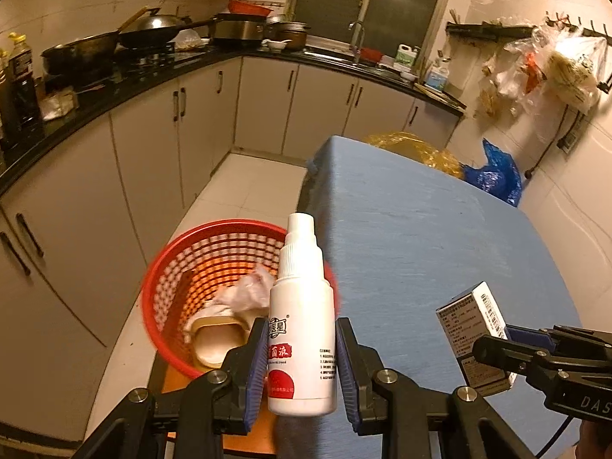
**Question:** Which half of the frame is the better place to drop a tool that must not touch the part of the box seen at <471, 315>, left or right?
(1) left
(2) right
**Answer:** 1

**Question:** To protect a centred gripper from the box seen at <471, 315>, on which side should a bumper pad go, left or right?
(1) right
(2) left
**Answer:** 1

